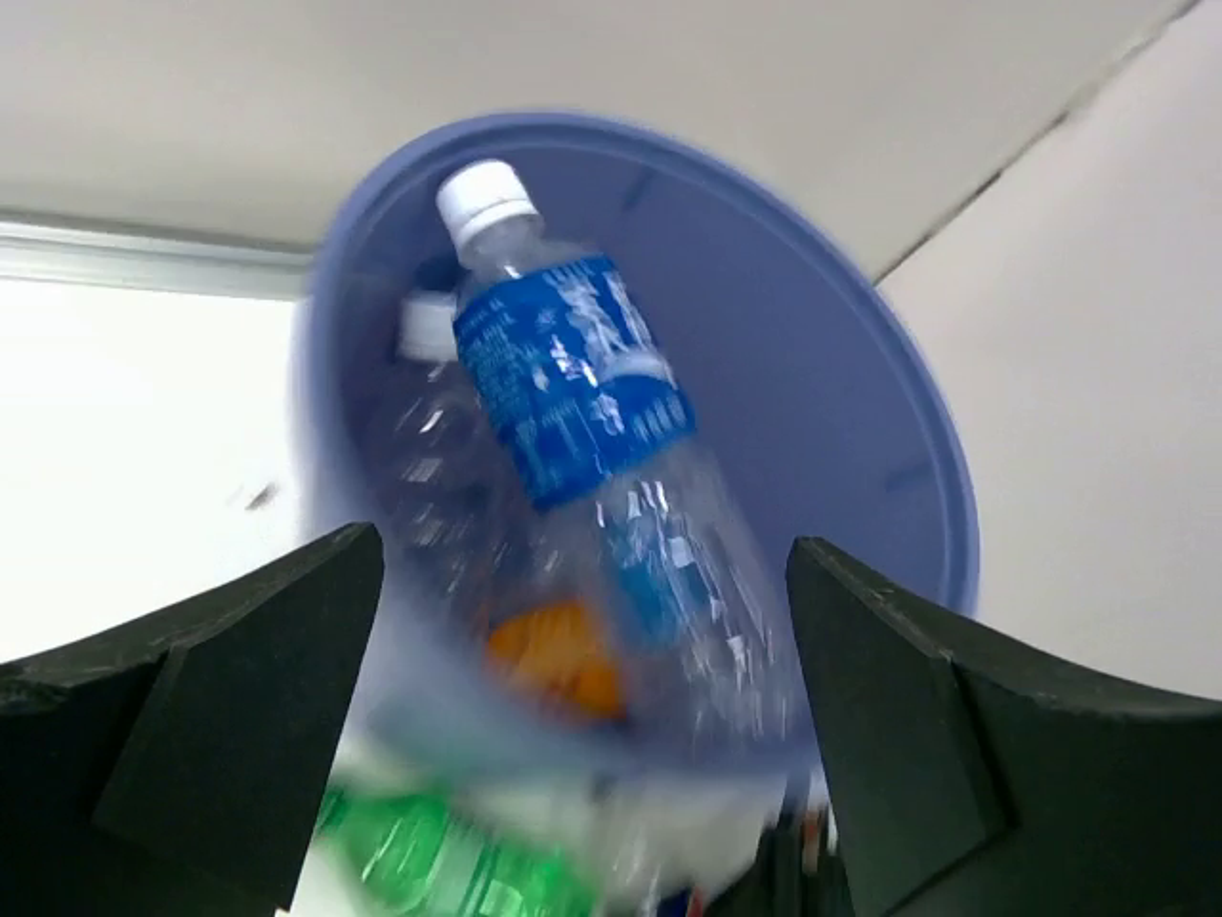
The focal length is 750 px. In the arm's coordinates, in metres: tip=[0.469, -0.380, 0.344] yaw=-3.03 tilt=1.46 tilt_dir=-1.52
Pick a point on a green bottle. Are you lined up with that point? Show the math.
Green bottle: pixel (422, 860)
Spot straight below the gripper: (321, 782)
Gap right in the image ≈ 0.044 m
Gap up in the image ≈ -0.037 m
Image right, in the arm's axes = (cos(yaw), sin(yaw)) = (cos(-3.03), sin(-3.03)) = (-0.994, -0.111)
Image up, in the arm's axes = (-sin(yaw), cos(yaw)) = (0.111, -0.994)
Move = gap right * image right + gap up * image up = 0.044 * (-0.994, -0.111) + (-0.037) * (0.111, -0.994) = (-0.048, 0.032) m
New position = tip + move = (0.469, -0.380) + (-0.048, 0.032) = (0.421, -0.348) m
Distance to move = sqrt((-0.048)^2 + 0.032^2) = 0.058 m
Lined up (within 0.02 m)? 0.058 >= 0.02, so no
